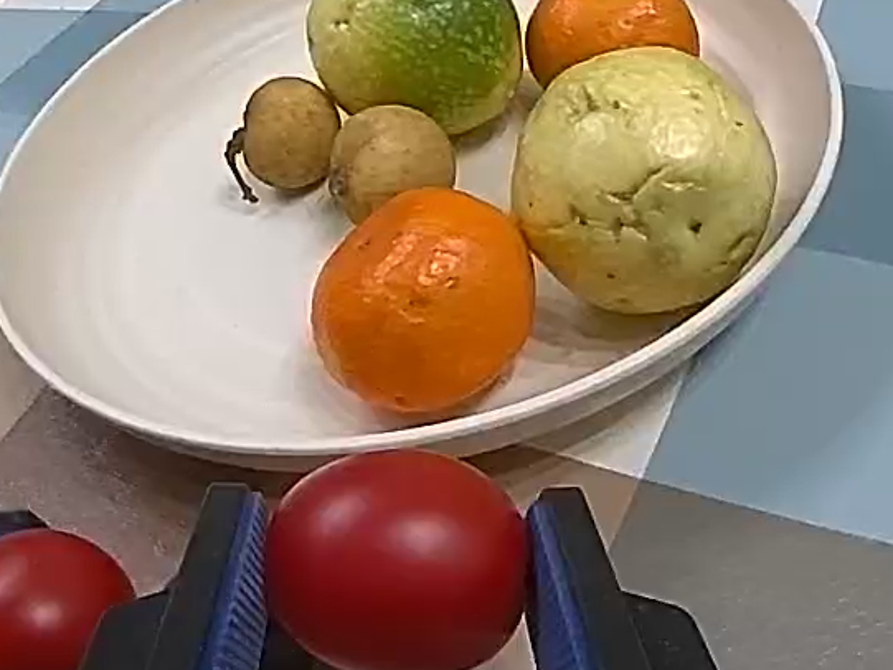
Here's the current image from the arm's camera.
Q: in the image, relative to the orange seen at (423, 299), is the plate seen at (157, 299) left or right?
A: left
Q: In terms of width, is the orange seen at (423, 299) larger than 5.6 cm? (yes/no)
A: no
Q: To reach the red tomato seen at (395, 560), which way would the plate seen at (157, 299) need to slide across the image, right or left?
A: right
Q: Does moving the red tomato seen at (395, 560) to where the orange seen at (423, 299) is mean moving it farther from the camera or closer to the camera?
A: farther
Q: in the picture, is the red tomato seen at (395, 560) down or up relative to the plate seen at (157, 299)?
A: down
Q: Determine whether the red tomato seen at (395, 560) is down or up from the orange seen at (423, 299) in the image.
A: down
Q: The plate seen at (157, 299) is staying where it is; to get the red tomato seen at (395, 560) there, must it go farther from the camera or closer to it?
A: farther
